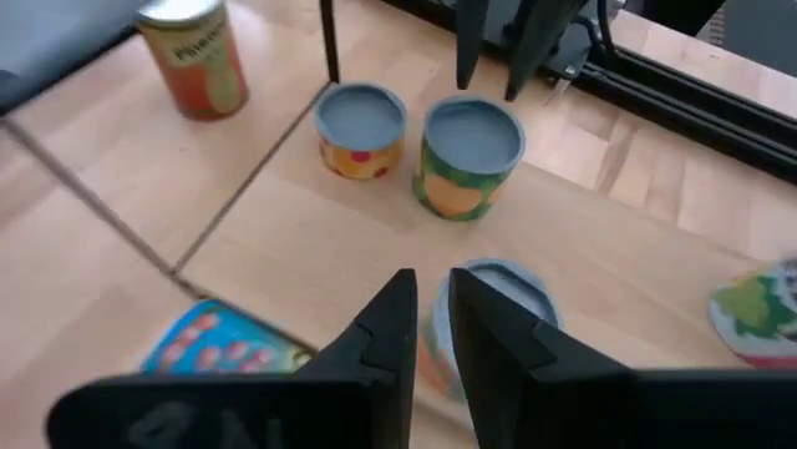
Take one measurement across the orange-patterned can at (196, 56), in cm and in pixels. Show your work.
Actual size ≈ 5.9 cm
Opposite edges: (159, 67), (234, 45)
Size in the image = √((234 - 159)² + (67 - 45)²) = 78 px
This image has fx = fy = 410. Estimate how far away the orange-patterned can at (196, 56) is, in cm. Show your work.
Distance = focal length · actual size / size in the image = 410 · 5.9 / 78 = 31.0 cm
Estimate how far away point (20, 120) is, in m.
0.34
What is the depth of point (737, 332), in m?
0.25
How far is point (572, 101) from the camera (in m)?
0.43
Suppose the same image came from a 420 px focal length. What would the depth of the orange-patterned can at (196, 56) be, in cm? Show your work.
Distance = focal length · actual size / size in the image = 420 · 5.9 / 78 = 31.8 cm
